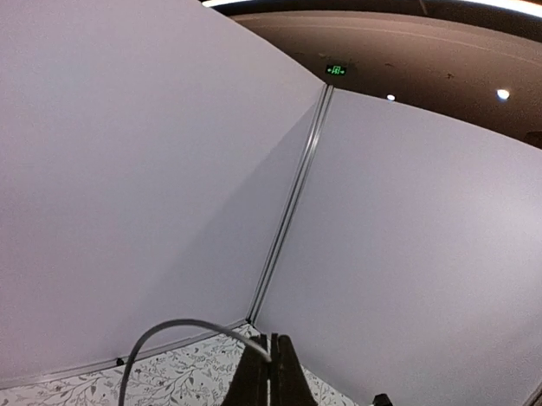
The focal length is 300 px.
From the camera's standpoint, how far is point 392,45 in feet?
8.063

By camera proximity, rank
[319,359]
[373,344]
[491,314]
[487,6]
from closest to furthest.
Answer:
[491,314] < [373,344] < [319,359] < [487,6]

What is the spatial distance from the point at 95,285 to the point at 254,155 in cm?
54.6

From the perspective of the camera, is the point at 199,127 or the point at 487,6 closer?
the point at 199,127

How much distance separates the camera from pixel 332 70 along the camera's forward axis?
3.644 meters

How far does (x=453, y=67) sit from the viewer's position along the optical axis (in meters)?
2.300

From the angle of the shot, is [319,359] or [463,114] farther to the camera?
[463,114]

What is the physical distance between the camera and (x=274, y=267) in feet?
3.593

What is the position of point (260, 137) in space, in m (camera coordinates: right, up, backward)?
(-0.030, 0.186, -0.820)

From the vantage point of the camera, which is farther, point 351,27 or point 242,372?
point 351,27

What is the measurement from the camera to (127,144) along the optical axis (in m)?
0.541

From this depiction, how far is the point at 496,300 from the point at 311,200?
2.225 ft

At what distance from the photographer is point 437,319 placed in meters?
0.719

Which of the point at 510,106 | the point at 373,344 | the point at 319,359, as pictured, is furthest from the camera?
the point at 510,106

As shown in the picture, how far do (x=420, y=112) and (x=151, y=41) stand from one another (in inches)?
29.11

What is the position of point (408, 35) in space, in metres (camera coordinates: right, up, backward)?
(1.219, 1.477, -2.127)

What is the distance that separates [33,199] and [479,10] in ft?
8.862

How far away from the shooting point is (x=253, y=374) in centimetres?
6.9

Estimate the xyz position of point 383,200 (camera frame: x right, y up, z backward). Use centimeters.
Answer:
(33.9, 0.7, -85.0)

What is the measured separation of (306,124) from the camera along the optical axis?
0.957 metres

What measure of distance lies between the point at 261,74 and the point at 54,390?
3.214 ft

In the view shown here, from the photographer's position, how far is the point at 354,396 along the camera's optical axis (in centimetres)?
81.5

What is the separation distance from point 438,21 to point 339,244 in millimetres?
2116
